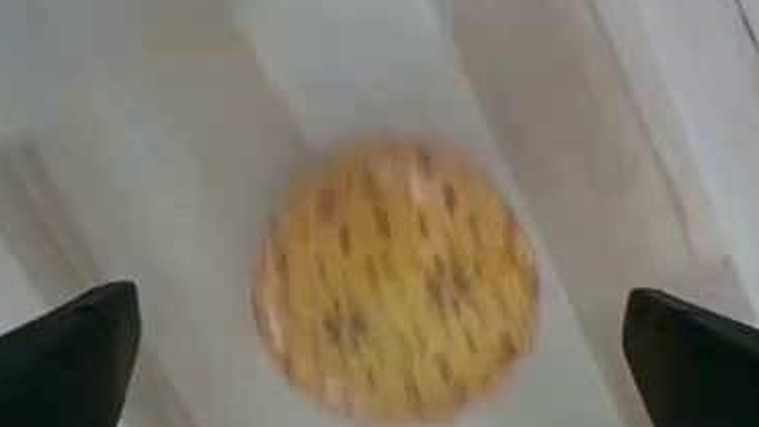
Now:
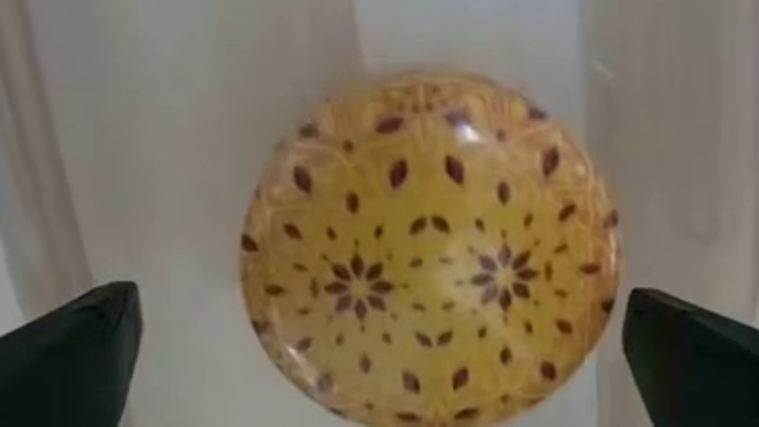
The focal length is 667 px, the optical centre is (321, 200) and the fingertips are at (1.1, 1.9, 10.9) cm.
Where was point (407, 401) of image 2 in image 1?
[414, 403]
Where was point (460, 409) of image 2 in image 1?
[456, 397]
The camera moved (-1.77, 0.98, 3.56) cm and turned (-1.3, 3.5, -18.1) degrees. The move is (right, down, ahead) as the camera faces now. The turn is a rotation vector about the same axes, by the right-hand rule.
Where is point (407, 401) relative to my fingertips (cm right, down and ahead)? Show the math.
In image 1: (414, 403)
Lens distortion: small
Corrected for the turn = (414, 403) rotated by (1.3, -3.5, 18.1) degrees = (309, 398)
Parallax in x = 309 - 407 = -98 px
Pixels from centre = 309 - 321 = -12 px
Depth = (focal length * move right - pixels from centre * move ahead) / parallax = (667 * (-1.77) - (-12) * 3.56) / (-98) = (-1180.59 - (-42.72)) / (-98) = -1137.87 / (-98) = 11.6 cm
Right of the camera = (x - centre x) * depth / focal length = (407 - 321) * 11.6 / 667 = 1.5 cm
Down from the camera = (y - centre y) * depth / focal length = (401 - 200) * 11.6 / 667 = 3.5 cm
From the fingertips = (right, down, depth) - fingertips = (1.5, 3.5, 11.6) - (1.1, 1.9, 10.9) = (0.4, 1.6, 0.7) cm
Is that point where the fingertips would close? maybe
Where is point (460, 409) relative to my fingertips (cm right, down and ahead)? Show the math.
In image 1: (456, 397)
Lens distortion: small
Corrected for the turn = (456, 397) rotated by (1.3, -3.5, 18.1) degrees = (350, 405)
Parallax in x = 350 - 460 = -110 px
Pixels from centre = 350 - 321 = 29 px
Depth = (focal length * move right - pixels from centre * move ahead) / parallax = (667 * (-1.77) - 29 * 3.56) / (-110) = (-1180.59 - 103.24) / (-110) = -1283.83 / (-110) = 11.7 cm
Right of the camera = (x - centre x) * depth / focal length = (460 - 321) * 11.7 / 667 = 2.4 cm
Down from the camera = (y - centre y) * depth / focal length = (409 - 200) * 11.7 / 667 = 3.7 cm
From the fingertips = (right, down, depth) - fingertips = (2.4, 3.7, 11.7) - (1.1, 1.9, 10.9) = (1.3, 1.8, 0.8) cm
Is that point where the fingertips would close? no
